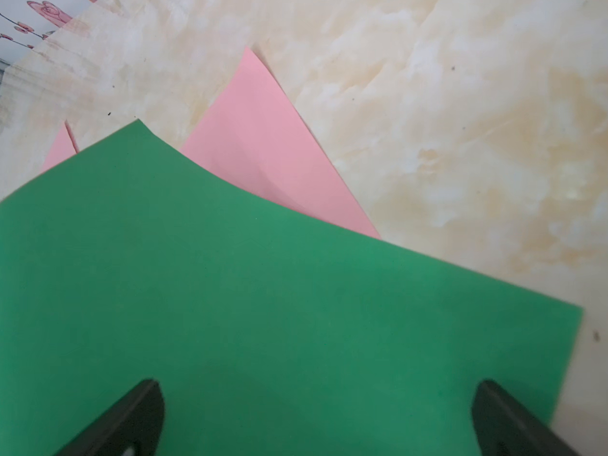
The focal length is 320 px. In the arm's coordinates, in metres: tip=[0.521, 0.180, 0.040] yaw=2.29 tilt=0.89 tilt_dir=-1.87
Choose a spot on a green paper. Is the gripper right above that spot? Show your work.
Green paper: pixel (368, 334)
Spot straight below the gripper: (347, 392)
Error right in the image ≈ 0.007 m
Error up in the image ≈ 0.017 m
Image right, in the arm's axes = (cos(yaw), sin(yaw)) = (cos(2.29), sin(2.29)) = (-0.659, 0.752)
Image up, in the arm's axes = (-sin(yaw), cos(yaw)) = (-0.752, -0.659)
Move = error right × image right + error up × image up = 0.007 × (-0.659, 0.752) + 0.017 × (-0.752, -0.659) = (-0.017, -0.006) m
New position = tip + move = (0.521, 0.180) + (-0.017, -0.006) = (0.504, 0.174) m
Length of the move = √((-0.017)² + (-0.006)²) = 0.018 m
Lined up (within 0.02 m)? 0.018 < 0.02, so yes
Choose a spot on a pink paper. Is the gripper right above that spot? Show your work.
Pink paper: pixel (252, 143)
Spot straight below the gripper: (347, 392)
Error right in the image ≈ -0.059 m
Error up in the image ≈ 0.105 m
Image right, in the arm's axes = (cos(yaw), sin(yaw)) = (cos(2.29), sin(2.29)) = (-0.659, 0.752)
Image up, in the arm's axes = (-sin(yaw), cos(yaw)) = (-0.752, -0.659)
Move = error right × image right + error up × image up = -0.059 × (-0.659, 0.752) + 0.105 × (-0.752, -0.659) = (-0.040, -0.114) m
New position = tip + move = (0.521, 0.180) + (-0.040, -0.114) = (0.481, 0.066) m
Length of the move = √((-0.040)² + (-0.114)²) = 0.121 m
Lined up (within 0.02 m)? 0.121 ≥ 0.02, so no
